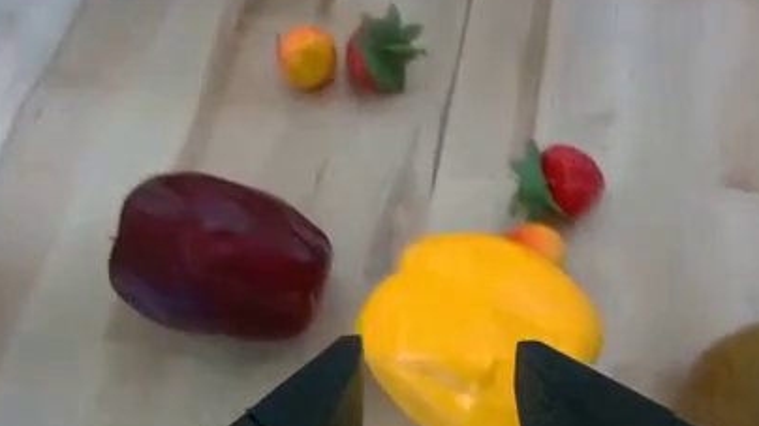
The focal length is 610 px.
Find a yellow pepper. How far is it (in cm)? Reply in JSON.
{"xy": [474, 297], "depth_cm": 19.9}
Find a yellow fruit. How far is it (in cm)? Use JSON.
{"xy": [307, 51], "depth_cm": 30.1}
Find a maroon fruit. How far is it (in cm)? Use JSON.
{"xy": [218, 261], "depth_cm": 21.7}
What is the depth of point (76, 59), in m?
0.342
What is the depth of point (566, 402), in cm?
8.2
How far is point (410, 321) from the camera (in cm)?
19.9
